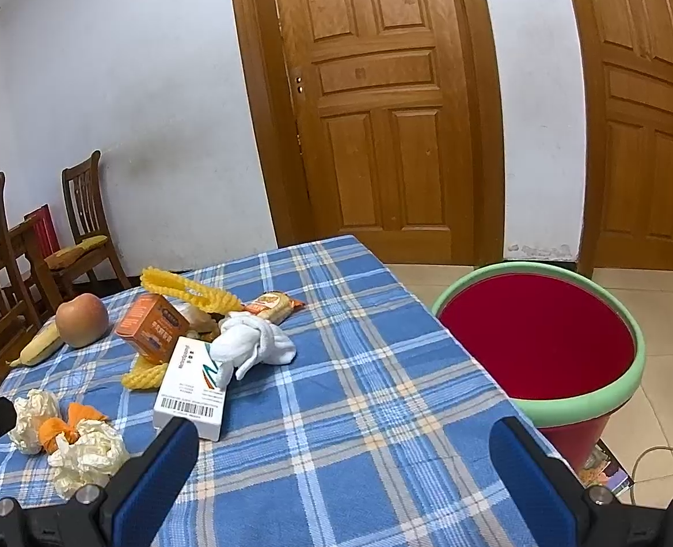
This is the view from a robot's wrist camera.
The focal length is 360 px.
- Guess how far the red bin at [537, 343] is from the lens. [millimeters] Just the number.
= 425
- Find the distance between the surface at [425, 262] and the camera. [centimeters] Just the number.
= 170.1
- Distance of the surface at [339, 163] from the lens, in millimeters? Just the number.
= 1611
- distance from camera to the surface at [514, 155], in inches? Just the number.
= 46.3
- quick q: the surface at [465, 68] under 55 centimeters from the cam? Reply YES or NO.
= NO
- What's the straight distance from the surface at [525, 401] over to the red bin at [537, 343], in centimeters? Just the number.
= 24.0
